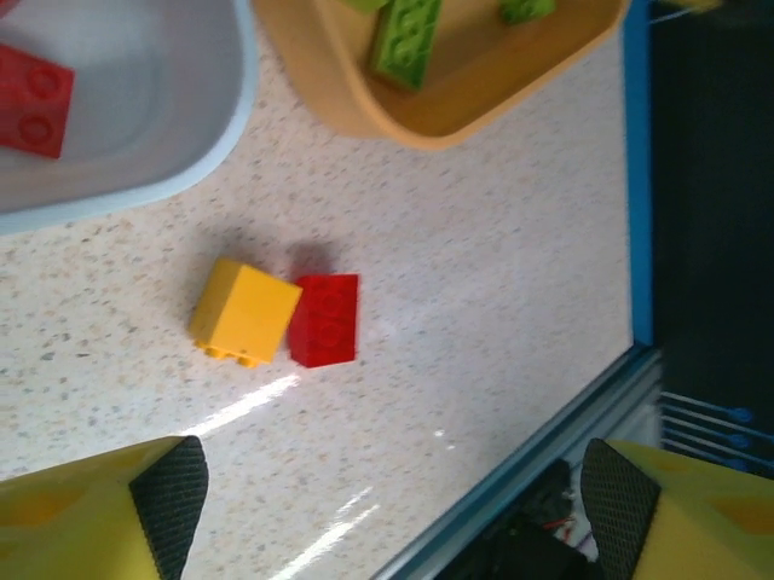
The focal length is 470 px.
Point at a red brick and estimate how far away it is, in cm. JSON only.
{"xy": [30, 99], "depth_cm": 15.7}
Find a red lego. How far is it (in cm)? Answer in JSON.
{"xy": [323, 319], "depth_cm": 24.2}
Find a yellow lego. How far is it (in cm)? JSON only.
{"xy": [244, 312], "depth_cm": 20.6}
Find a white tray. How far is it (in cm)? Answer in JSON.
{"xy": [182, 145], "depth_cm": 17.5}
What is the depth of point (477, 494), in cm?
38.6
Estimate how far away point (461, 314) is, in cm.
34.1
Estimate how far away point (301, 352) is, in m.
0.241
